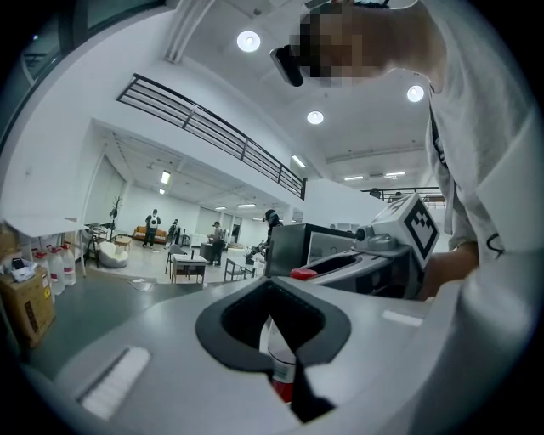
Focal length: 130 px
Quick one: depth of the point at 227,151?
~2.91 m
What's the distance from my viewpoint to the point at 229,187?
~4.02 m
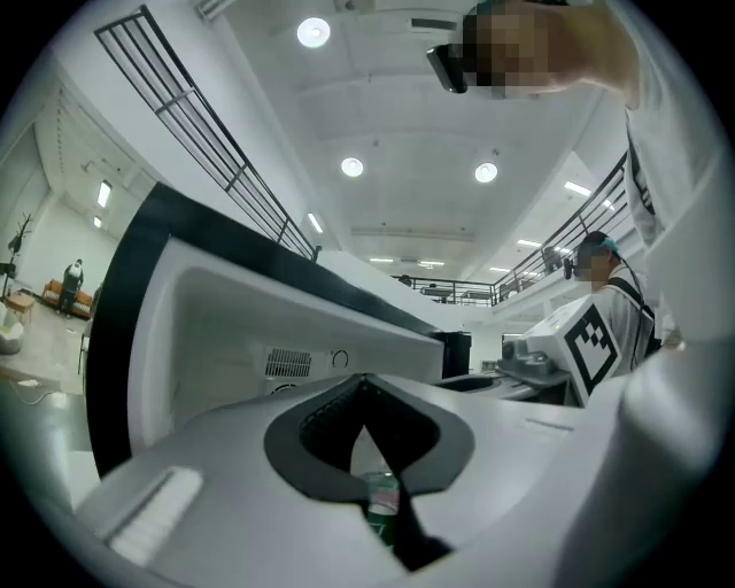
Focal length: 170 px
Quick one: depth of the point at 245,200?
~2.47 m
What's the distance from my viewpoint to the point at 326,198?
~5.33 m
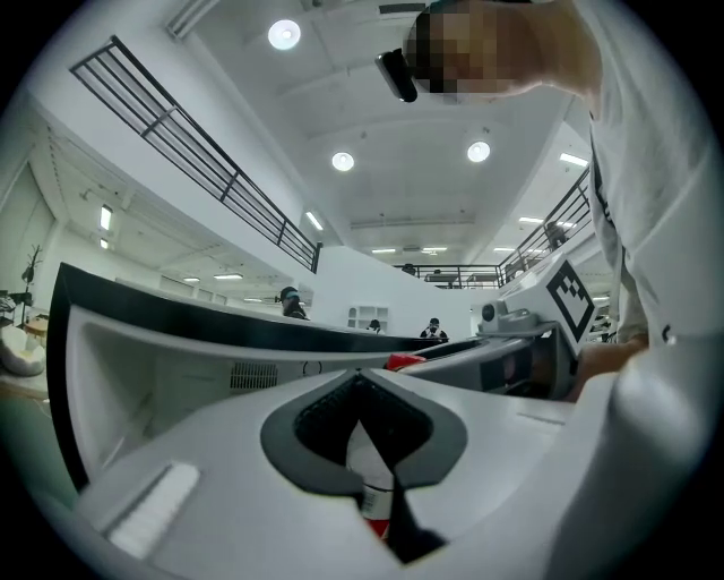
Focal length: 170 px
Quick one: depth of the point at 367,198?
~5.68 m
What's the distance from my viewpoint to the point at 224,252?
~3.00 m
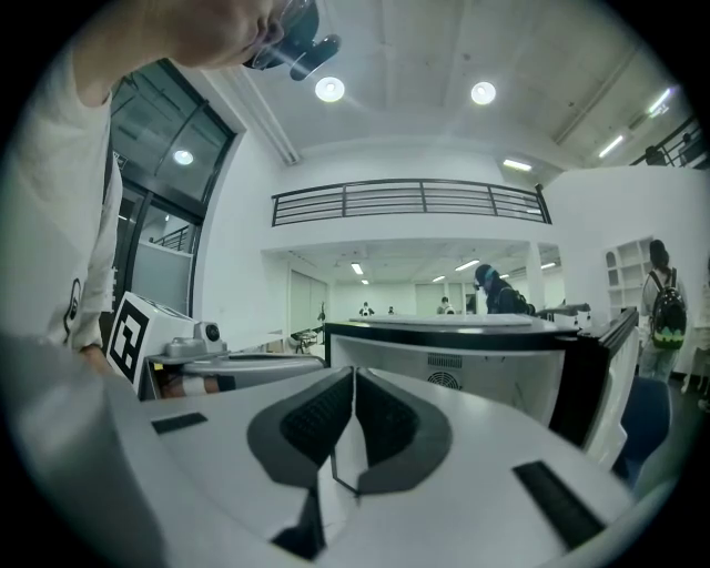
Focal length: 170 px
Quick one: depth of the point at 369,253?
~4.00 m
What's the distance from my viewpoint to the point at 239,323?
~2.48 m
